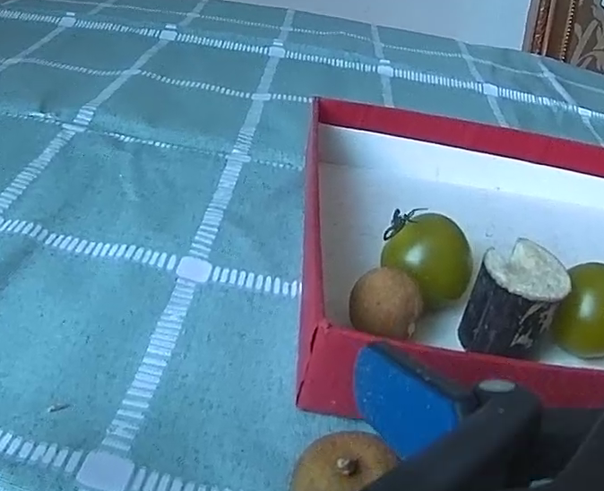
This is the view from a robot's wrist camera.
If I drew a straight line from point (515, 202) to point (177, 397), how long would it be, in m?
0.221 m
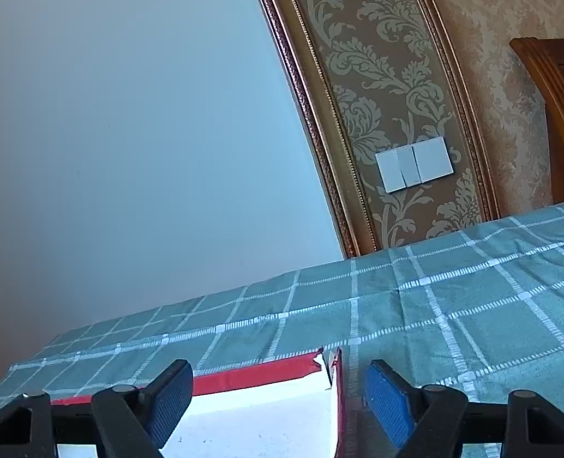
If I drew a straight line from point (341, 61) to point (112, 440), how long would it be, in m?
0.872 m
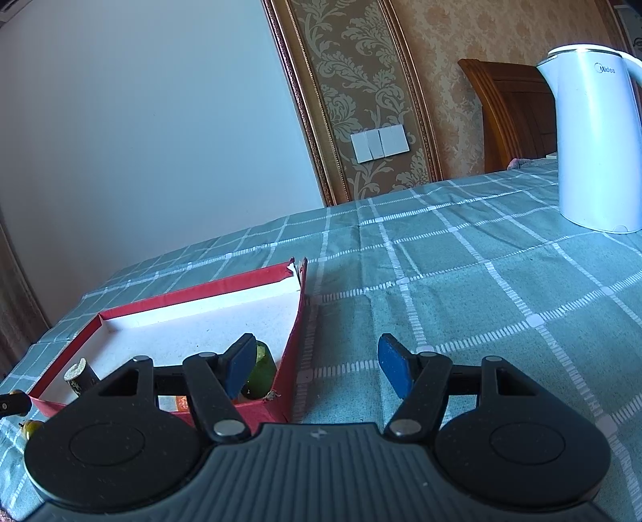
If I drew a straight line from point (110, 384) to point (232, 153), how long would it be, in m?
0.856 m
